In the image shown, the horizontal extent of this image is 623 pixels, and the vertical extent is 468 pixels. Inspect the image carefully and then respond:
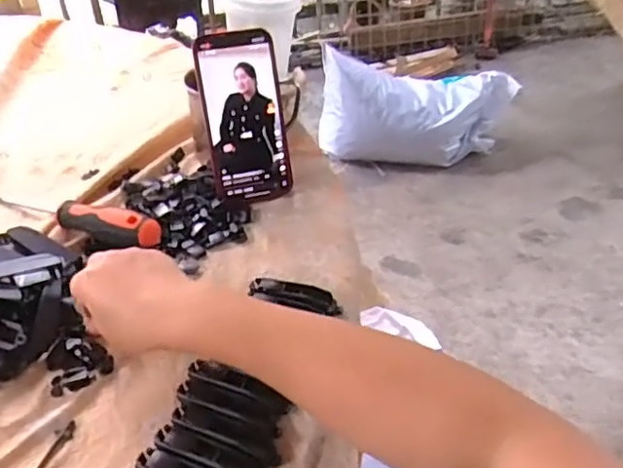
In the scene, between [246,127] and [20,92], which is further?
[20,92]

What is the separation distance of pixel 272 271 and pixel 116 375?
15.0 centimetres

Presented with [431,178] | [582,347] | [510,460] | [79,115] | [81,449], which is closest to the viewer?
[510,460]

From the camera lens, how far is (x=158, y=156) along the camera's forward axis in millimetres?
606

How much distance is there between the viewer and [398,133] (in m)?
1.548

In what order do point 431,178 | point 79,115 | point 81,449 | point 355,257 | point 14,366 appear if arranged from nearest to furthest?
point 81,449, point 14,366, point 355,257, point 79,115, point 431,178

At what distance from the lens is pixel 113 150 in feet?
2.049

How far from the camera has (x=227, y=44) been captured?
0.529 metres

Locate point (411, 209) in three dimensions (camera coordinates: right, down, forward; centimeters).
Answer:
(26.6, -6.6, 156.6)

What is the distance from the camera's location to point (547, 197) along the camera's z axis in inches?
55.39

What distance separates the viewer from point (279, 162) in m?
0.562

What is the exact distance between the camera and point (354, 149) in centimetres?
161.9

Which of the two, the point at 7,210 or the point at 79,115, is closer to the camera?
the point at 7,210

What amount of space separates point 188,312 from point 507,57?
5.348 feet

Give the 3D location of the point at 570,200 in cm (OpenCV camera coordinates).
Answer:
(61.2, -7.9, 139.3)

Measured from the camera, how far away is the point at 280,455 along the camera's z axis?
1.232ft

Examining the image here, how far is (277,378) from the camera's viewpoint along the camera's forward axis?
358 mm

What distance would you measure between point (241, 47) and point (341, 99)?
1.072m

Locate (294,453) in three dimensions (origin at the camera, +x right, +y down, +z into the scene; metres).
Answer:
(-0.011, 0.142, 0.377)

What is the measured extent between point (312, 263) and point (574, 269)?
1109 mm

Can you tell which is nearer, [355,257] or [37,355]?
[37,355]

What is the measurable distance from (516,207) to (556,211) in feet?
0.295

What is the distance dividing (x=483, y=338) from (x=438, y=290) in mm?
155
